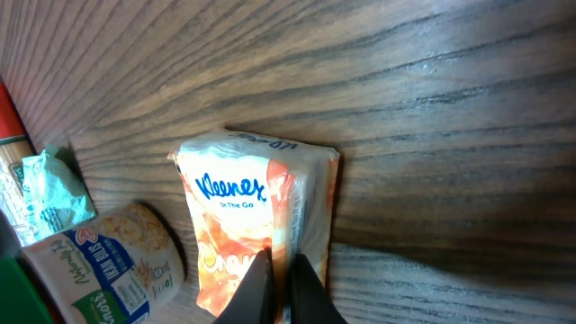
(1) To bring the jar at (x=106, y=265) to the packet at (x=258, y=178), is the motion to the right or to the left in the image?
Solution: right
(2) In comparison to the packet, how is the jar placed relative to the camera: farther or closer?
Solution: farther
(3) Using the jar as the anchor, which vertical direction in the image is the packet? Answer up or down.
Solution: up
